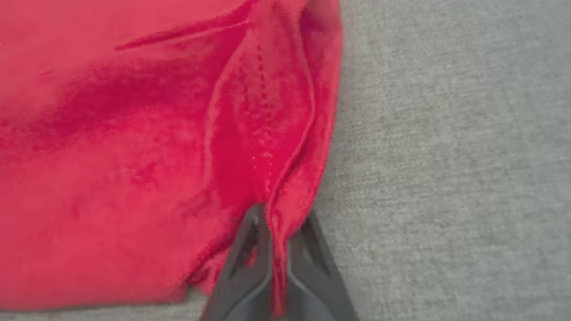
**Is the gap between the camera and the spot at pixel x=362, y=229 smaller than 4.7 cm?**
no

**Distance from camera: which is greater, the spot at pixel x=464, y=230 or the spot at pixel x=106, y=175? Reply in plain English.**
I think the spot at pixel x=106, y=175.

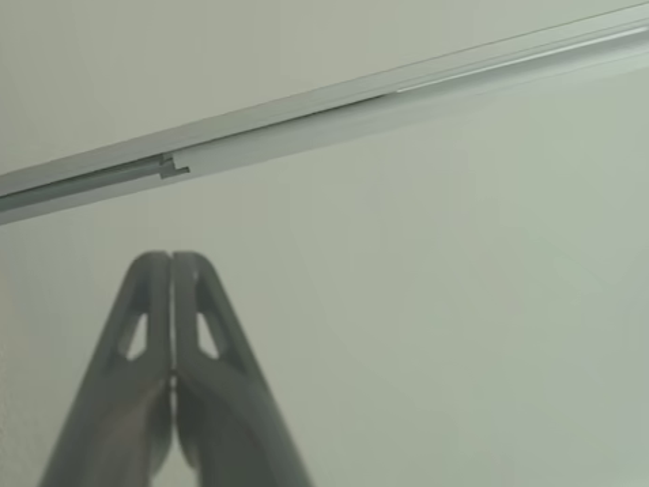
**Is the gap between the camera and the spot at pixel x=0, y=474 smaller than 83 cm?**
yes

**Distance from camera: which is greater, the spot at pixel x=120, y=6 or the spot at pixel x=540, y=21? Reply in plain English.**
I think the spot at pixel x=540, y=21.

